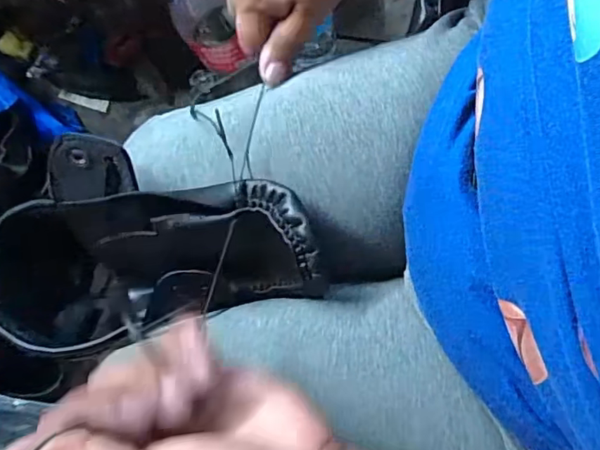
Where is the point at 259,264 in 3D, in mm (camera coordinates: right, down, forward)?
(-25, 25, 346)

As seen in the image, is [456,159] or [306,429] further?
[456,159]

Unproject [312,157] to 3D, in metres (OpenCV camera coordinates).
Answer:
(0.008, -0.040, 0.317)

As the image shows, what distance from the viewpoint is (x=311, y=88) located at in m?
0.332

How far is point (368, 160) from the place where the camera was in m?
0.314

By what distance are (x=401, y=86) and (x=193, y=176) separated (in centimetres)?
13.7

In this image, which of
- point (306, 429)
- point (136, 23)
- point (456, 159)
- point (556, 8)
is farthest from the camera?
point (136, 23)

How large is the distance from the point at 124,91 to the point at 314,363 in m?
0.652

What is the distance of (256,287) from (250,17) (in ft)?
0.558

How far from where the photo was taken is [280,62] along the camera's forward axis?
1.129 ft

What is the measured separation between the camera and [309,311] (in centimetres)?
32.8

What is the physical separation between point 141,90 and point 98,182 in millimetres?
545

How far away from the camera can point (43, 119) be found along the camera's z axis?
746 millimetres

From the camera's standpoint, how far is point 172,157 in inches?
13.27

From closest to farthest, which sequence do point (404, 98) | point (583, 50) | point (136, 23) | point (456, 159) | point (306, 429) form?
point (583, 50) → point (306, 429) → point (456, 159) → point (404, 98) → point (136, 23)

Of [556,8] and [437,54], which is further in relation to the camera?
[437,54]

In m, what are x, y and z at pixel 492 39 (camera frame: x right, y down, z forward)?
(0.083, -0.080, 0.219)

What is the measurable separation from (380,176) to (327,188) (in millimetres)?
33

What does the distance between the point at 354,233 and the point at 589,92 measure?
19.2 cm

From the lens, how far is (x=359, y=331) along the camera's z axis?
30.9 centimetres

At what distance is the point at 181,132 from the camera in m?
0.346

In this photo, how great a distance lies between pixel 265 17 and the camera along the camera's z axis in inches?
13.01

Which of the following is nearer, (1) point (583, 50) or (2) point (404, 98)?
(1) point (583, 50)
